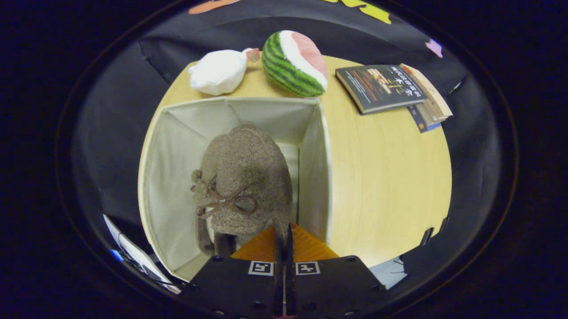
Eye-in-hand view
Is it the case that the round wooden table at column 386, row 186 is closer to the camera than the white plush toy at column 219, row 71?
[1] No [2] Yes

1

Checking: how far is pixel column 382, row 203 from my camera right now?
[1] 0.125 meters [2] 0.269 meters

2

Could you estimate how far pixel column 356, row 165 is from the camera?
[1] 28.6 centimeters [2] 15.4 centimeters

1

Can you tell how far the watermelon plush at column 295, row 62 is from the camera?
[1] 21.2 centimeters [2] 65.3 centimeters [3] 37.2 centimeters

1

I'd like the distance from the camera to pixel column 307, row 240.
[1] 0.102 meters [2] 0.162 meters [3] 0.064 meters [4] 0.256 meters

1

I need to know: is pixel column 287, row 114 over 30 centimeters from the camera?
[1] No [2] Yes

1

